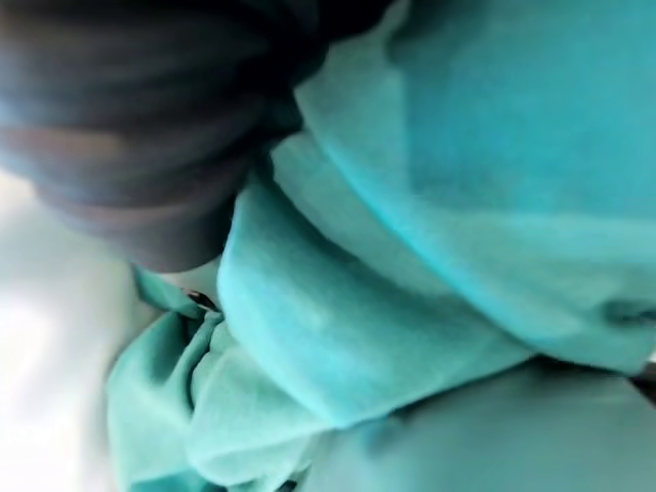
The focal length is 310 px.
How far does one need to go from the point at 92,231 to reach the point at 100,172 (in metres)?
0.016

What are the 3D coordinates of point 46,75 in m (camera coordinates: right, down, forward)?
(-0.054, -0.037, 0.061)

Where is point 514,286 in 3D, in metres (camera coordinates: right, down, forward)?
(0.049, 0.007, 0.077)

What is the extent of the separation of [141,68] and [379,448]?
101mm

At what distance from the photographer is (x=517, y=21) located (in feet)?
0.211

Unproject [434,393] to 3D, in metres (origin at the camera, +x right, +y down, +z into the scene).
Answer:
(0.027, 0.032, 0.073)

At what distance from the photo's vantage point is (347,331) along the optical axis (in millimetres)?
67

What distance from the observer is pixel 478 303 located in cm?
6.7

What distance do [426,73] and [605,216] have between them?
5.3 centimetres

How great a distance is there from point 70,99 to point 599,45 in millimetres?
112

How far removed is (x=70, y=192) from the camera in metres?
0.069

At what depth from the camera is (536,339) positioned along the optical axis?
6.5cm

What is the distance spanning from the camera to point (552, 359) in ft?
0.240

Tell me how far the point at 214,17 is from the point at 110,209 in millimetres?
49

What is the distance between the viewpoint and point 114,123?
0.074 meters

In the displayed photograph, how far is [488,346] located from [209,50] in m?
0.088

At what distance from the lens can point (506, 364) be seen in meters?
0.069

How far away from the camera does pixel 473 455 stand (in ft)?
0.243
